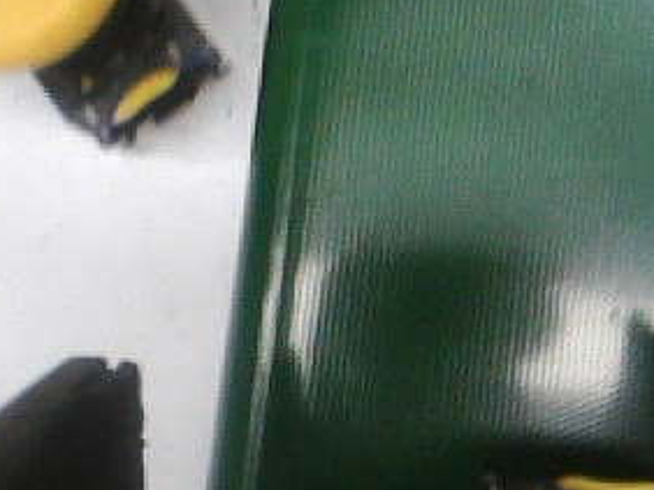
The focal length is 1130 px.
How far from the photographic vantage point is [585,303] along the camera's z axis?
167 mm

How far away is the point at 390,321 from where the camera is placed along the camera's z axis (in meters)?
0.171

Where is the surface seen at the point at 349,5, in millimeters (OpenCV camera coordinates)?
(3, -36, 171)

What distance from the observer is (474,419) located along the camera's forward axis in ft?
0.554

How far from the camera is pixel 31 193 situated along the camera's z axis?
0.249 metres

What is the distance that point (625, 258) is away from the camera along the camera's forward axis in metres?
0.167

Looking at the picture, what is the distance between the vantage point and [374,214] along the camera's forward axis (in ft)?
0.562

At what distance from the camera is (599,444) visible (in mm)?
166

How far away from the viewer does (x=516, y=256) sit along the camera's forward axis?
16.9 cm

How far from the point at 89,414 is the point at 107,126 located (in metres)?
0.113

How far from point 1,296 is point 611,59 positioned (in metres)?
0.142

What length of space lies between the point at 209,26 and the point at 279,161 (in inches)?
3.19

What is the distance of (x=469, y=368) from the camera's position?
169 mm

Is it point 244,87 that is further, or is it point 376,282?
point 244,87

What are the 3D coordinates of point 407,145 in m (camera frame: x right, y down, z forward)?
(0.012, -0.015, 0.171)

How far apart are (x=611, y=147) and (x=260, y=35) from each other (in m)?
0.100

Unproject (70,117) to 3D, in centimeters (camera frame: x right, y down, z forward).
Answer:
(-4.6, -2.3, 21.2)

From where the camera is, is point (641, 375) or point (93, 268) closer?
point (641, 375)

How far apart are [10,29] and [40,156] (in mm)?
79

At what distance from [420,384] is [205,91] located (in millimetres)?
101

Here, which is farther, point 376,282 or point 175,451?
point 175,451
